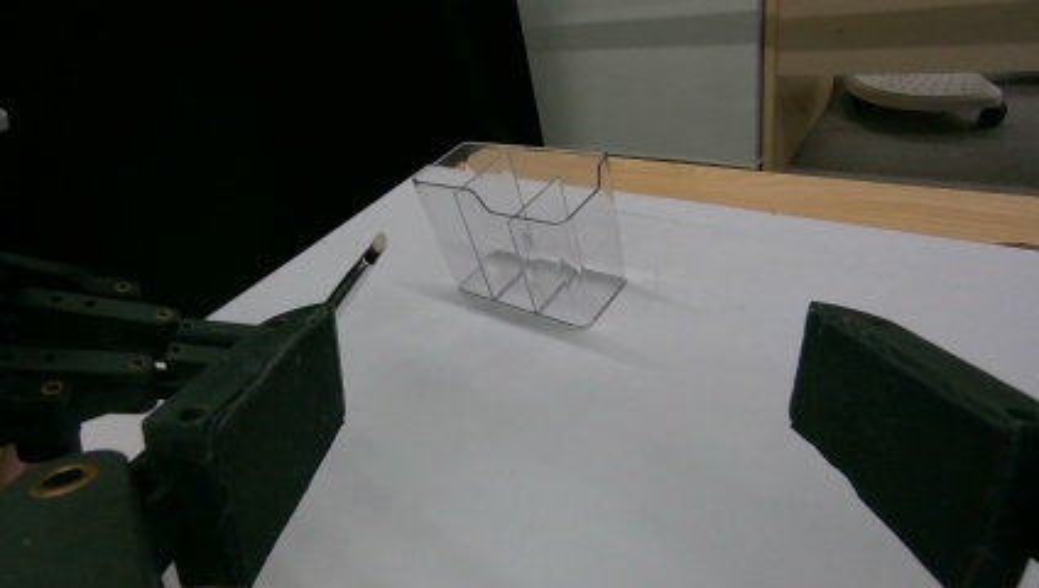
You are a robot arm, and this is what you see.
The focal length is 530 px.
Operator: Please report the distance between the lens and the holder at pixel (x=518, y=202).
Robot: About 0.379 meters.
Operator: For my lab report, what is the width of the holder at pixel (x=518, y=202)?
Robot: About 0.133 meters.
